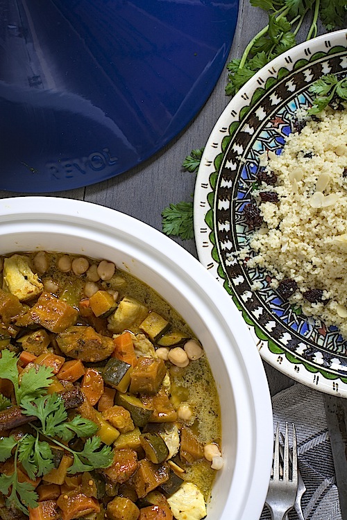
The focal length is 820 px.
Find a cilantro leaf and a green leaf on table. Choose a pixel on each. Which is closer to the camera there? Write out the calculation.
Cilantro leaf: at (91, 457), depth ~ 54.7 cm
Green leaf on table: at (178, 220), depth ~ 66.3 cm
Comparison: 54.7 < 66.3
Closer: cilantro leaf
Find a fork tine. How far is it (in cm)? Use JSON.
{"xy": [294, 456], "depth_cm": 64.4}
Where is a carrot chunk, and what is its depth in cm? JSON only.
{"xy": [125, 349], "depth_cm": 59.4}
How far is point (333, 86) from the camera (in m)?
0.63
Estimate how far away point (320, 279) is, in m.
0.63
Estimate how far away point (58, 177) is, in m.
0.66
